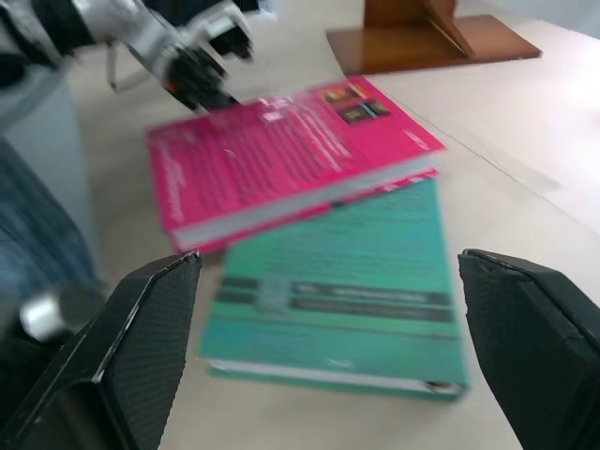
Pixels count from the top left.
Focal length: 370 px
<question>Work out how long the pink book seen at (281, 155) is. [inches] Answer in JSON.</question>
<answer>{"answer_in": 9.6}</answer>
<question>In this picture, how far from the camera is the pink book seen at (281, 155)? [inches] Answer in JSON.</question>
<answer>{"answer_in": 12.9}</answer>
